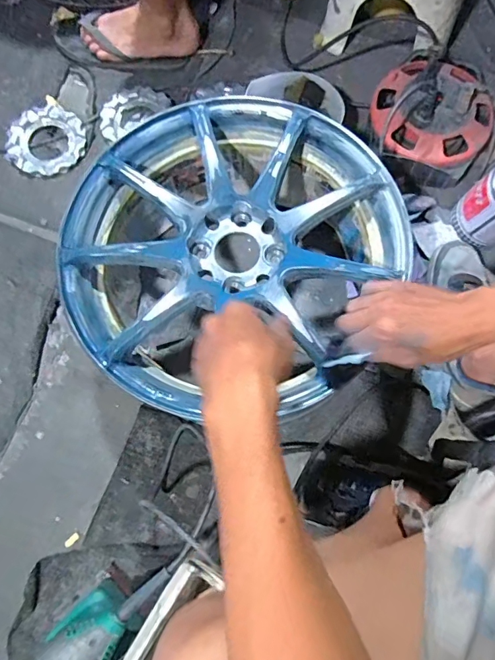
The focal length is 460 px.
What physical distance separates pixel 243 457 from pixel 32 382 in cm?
57.2

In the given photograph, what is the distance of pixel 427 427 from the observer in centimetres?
69.4

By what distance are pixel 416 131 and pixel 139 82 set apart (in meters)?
0.514

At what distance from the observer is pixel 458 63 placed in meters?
0.782

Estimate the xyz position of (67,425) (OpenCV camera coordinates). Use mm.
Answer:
(-275, 144, 732)

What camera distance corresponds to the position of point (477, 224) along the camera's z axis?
2.330ft

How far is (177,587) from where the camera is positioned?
0.536 m

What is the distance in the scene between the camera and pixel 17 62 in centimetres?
88.2

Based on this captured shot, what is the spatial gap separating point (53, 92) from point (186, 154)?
0.414 meters

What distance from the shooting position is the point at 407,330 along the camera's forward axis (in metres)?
0.423

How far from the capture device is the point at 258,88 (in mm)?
743

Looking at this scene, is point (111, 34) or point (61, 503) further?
point (111, 34)

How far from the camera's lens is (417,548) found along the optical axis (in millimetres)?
407

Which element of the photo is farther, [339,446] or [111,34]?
[111,34]

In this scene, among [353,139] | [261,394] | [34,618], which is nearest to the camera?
[261,394]

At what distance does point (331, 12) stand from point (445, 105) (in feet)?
0.945

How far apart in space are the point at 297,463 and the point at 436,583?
0.300 metres

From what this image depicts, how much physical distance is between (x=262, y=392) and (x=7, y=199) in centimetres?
72.6

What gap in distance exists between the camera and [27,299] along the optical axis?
0.773 m

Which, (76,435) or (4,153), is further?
(4,153)

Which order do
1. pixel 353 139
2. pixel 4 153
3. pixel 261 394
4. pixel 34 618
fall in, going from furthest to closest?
pixel 4 153
pixel 34 618
pixel 353 139
pixel 261 394

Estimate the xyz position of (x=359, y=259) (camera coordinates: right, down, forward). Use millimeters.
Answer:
(173, -108, 683)

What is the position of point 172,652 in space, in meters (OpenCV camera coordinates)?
(-0.043, 0.189, 0.283)
